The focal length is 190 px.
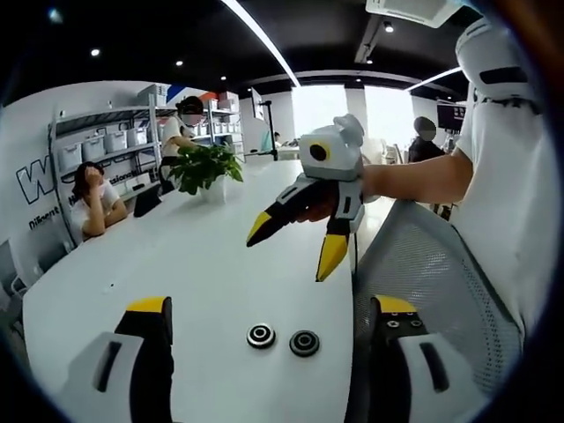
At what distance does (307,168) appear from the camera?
24.0cm

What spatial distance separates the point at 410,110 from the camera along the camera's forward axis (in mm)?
4199

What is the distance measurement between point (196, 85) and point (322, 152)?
4783 mm

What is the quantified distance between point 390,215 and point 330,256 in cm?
22.4

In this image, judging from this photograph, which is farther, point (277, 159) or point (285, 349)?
point (277, 159)

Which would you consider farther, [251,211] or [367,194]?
[251,211]

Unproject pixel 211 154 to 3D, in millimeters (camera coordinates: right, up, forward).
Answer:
(-310, 282, 813)

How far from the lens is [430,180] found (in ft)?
0.757

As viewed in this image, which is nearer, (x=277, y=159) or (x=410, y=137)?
(x=277, y=159)

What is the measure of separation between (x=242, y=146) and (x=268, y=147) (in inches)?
119.11

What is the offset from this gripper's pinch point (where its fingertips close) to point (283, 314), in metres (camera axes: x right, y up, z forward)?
(0.007, -0.117, 0.177)

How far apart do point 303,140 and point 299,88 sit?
20.301 ft

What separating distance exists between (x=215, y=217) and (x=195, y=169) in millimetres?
266

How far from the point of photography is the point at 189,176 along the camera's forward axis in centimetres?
79.8

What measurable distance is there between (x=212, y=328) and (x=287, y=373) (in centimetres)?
15.0

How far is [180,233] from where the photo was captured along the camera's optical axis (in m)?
0.608

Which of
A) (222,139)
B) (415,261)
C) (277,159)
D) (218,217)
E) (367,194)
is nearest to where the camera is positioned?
(415,261)

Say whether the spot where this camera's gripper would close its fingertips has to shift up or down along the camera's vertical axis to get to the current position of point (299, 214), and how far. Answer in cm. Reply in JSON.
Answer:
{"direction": "up", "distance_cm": 5.8}

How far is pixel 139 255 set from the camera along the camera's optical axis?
48.2 cm

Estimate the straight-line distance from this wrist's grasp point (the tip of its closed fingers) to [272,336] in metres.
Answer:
0.173

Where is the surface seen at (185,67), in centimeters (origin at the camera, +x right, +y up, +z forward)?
(-193.3, 308.7, 262.9)

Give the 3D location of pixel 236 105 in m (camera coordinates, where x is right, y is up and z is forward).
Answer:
(-1.134, 3.026, 4.455)

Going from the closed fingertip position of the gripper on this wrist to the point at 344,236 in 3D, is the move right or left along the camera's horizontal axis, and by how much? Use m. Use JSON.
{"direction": "right", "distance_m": 0.064}

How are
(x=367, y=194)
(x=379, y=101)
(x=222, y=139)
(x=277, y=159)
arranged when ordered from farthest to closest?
(x=379, y=101) > (x=222, y=139) > (x=277, y=159) > (x=367, y=194)

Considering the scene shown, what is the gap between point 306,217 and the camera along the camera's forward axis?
271 mm

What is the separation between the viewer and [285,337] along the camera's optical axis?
24.7cm

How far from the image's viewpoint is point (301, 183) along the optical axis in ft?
0.832
